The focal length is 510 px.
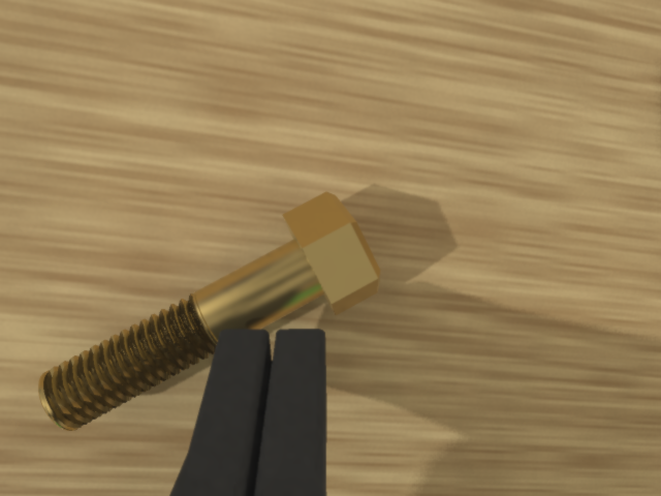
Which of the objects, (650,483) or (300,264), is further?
(650,483)

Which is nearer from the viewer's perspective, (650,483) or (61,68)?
(61,68)

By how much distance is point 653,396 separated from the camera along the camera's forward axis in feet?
0.40

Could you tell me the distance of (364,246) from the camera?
0.09 metres

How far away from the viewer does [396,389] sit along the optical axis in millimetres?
110

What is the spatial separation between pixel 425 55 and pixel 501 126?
22 mm

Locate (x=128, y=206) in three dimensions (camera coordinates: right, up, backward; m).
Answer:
(-0.038, 0.008, -0.095)

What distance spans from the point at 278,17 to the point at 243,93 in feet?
0.05

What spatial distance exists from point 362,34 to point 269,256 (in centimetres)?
4.7

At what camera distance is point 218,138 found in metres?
0.10

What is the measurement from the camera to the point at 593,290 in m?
0.12

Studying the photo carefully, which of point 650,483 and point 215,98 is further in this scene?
point 650,483

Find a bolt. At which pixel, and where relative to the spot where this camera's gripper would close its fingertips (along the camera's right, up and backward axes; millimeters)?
(218, 312), offset (-10, 11, 2)

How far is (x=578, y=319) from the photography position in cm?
11.6

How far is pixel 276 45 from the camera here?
0.10 meters

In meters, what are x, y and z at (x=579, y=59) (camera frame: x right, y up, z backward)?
(0.052, 0.040, -0.107)

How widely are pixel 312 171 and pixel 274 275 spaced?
0.081 feet

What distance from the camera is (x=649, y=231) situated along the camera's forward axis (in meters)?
0.12
